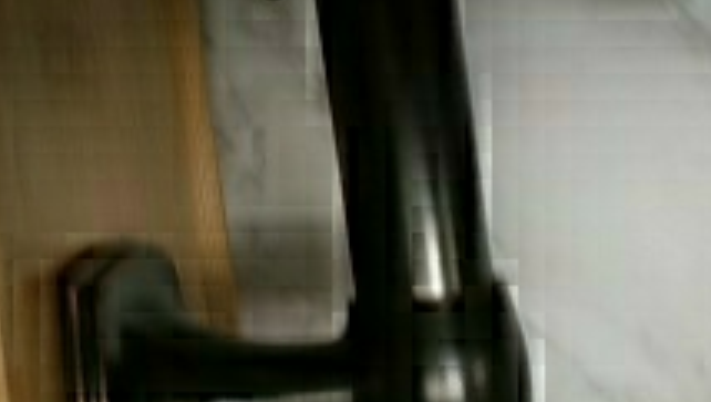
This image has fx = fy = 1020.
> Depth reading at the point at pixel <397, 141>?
roughly 0.149 m
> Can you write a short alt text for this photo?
Blurry close-up of a glossy black object with a side arm, over a pale marbled surface and a wooden edge.
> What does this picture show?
It shows a blurry close-up of a shiny black tube-like object with an arm reaching left, in front of brown wood and a whitish veined surface.
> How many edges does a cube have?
Twelve edges
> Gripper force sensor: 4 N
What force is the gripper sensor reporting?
4 N
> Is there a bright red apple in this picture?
No, there isn't.
